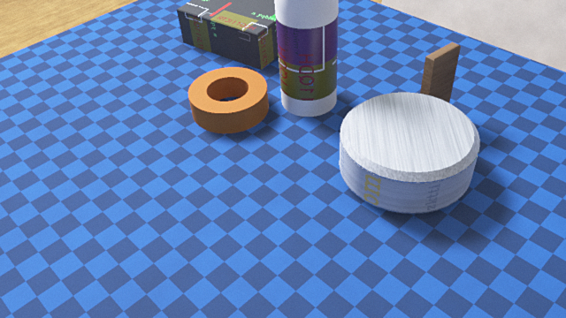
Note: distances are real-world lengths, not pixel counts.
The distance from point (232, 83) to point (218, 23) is 64 mm.
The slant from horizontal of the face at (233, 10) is 0 degrees.
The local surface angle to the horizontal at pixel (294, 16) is 90 degrees.
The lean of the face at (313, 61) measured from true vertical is 0 degrees.
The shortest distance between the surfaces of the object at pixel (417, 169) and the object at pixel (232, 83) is 70 mm.
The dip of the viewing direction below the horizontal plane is 43 degrees.
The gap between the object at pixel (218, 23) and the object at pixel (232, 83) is 27 mm.
